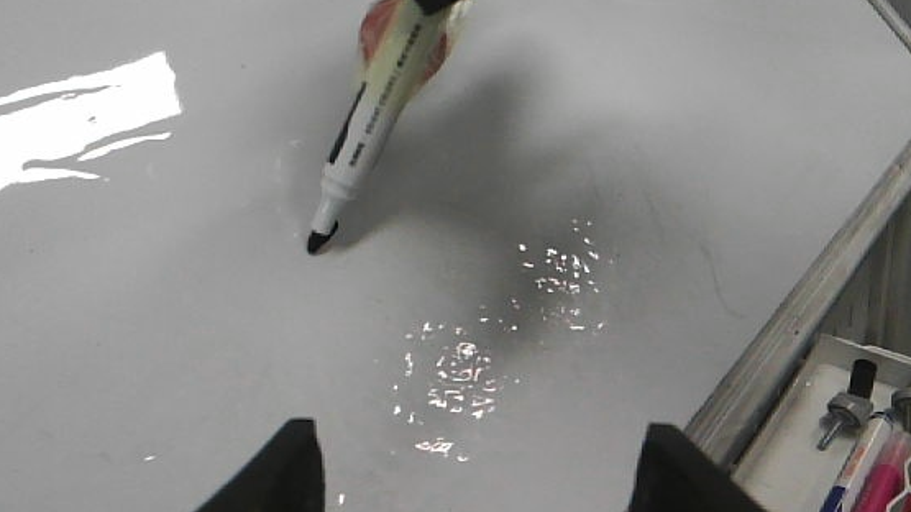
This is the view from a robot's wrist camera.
Operator: Check: the marker at column 370, row 133 lies to the left of the end effector?
Robot: yes
Operator: Please say if the rail at column 805, row 329 is on the left or right of the tool.
Robot: right
Operator: What forward distance along the approach axis separates the fingertips from the marker at column 370, row 133, in cm?
Robot: 17
Operator: Is the rail at column 805, row 329 still farther away than 40 centimeters along the line the tool tip is pointing?
Robot: no
